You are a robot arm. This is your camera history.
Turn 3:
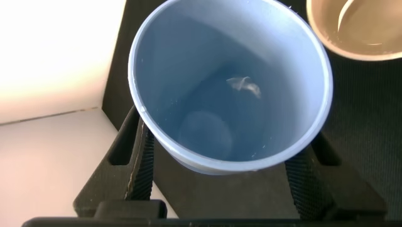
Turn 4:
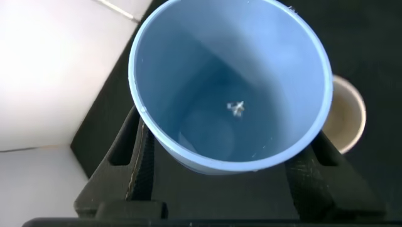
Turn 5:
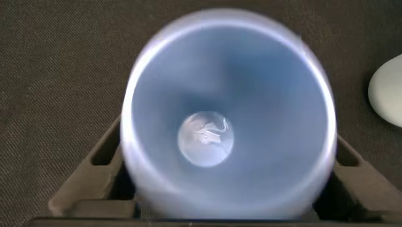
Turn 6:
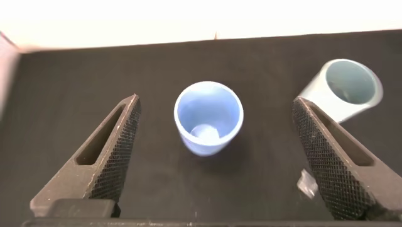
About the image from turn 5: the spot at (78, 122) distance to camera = 17.0 cm
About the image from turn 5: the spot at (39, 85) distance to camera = 17.7 cm
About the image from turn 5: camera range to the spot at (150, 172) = 6.6 cm
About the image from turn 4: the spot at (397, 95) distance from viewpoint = 22.6 cm
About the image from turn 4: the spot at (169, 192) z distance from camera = 38.8 cm
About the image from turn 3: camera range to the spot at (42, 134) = 47.0 cm
